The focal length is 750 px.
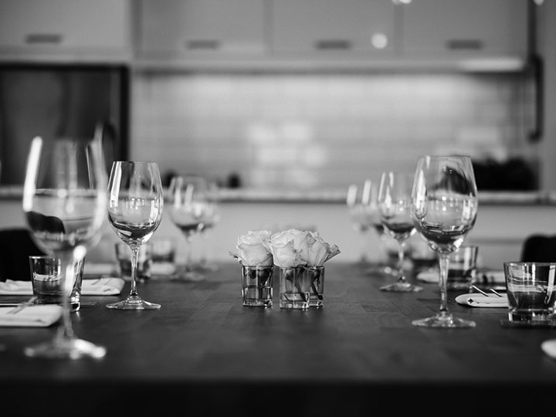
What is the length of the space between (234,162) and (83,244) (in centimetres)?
403

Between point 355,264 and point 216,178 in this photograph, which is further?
point 216,178

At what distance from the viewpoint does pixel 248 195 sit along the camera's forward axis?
317cm

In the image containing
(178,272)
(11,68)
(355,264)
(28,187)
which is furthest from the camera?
(11,68)

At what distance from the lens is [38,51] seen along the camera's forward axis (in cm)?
426

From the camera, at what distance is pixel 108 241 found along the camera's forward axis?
282cm

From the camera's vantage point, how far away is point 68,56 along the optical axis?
426 centimetres

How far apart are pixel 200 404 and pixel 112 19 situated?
3.97m

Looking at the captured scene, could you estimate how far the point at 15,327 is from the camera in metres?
0.86

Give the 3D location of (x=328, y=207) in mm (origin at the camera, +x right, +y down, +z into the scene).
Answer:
(216, -5, 3197)

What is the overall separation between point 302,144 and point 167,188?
3.28ft

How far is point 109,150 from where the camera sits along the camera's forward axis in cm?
428

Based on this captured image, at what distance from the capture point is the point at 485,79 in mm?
4712

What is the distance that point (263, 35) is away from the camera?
4.35 meters

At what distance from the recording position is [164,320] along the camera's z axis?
93cm

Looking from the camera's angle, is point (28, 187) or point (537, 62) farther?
point (537, 62)

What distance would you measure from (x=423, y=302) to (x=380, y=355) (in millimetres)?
493

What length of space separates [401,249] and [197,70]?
3.28 m

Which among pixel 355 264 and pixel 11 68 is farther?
pixel 11 68

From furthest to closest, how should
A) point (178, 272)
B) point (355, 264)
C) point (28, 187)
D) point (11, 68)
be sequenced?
point (11, 68), point (355, 264), point (178, 272), point (28, 187)

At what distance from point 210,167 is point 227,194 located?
1.63 meters

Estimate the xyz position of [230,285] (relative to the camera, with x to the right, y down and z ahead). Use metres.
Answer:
(-0.09, 0.15, 1.42)

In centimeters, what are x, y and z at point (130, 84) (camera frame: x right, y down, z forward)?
(-86, -72, 435)
